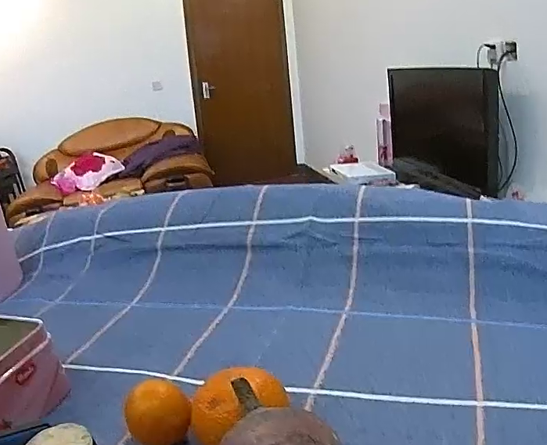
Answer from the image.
**Tell which is farther away: point x=173, y=19 or point x=459, y=88. Answer in a sentence.**
Point x=173, y=19 is more distant.

**Depth reading at point x=436, y=122? No need to be exact. Tell me briefly.**
Roughly 6 feet from the viewpoint.

**Distance of point x=58, y=1 from the lens? No need to be exact. Tell me briefly.**
Around 12 feet.

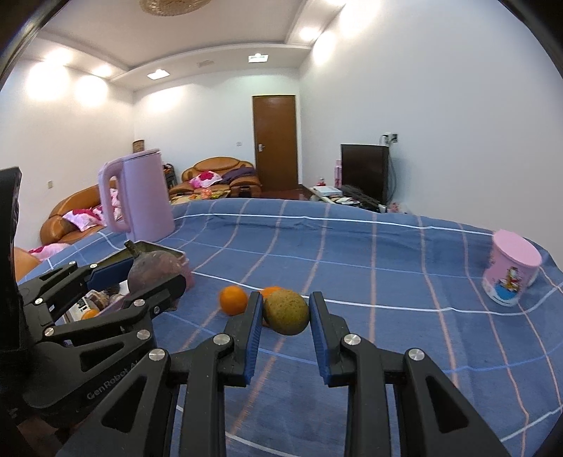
**Tell which is farther away: point x=345, y=76 or point x=223, y=78. Answer in a sentence.**
Point x=223, y=78 is more distant.

**Depth reading at point x=263, y=97? No need to be exact. Tell me briefly.**
Roughly 12 feet from the viewpoint.

**Distance of point x=193, y=88 from the lens? No need to be exact. Tell me briefly.**
Around 11 feet.

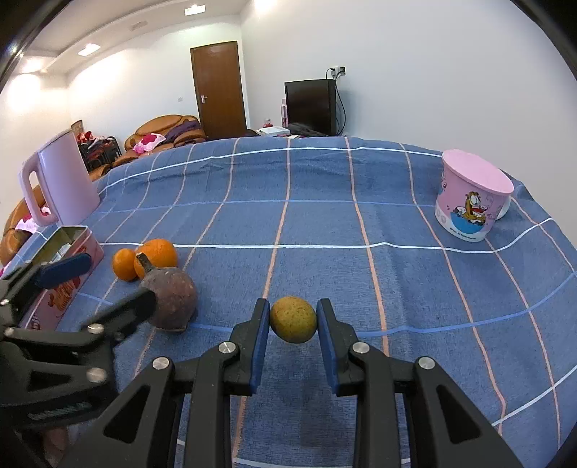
**Tell which is farther away: point x=329, y=317 or point x=148, y=117. Answer in a sentence.**
Point x=148, y=117 is more distant.

**Depth reading at point x=170, y=89? No need to be exact. Tell me briefly.**
Roughly 9 feet from the viewpoint.

**Distance of point x=193, y=92 from the lens? No need to be exact. Tell me briefly.**
Around 10 feet.

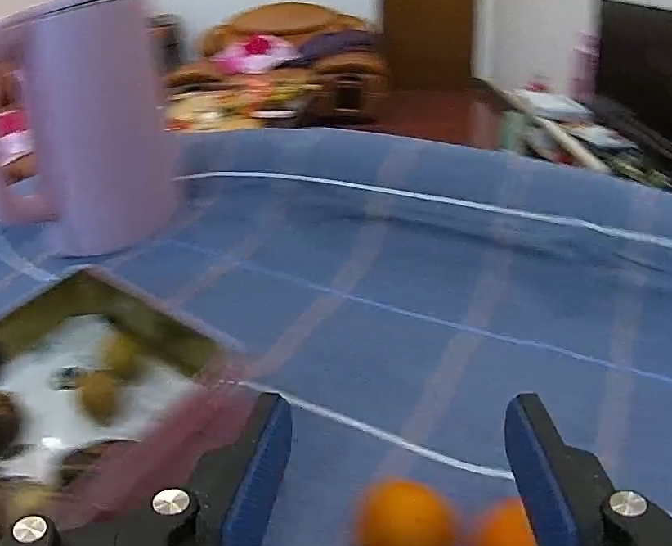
**Tell which is farther away: point x=486, y=28 or point x=574, y=88. Answer in a sentence.**
Point x=486, y=28 is more distant.

**Depth reading at point x=381, y=83? No need to be exact. Tell me briefly.**
Roughly 10 feet from the viewpoint.

**Distance of point x=530, y=75 from the lens? No need to be exact. Tell me briefly.**
Around 10 feet.

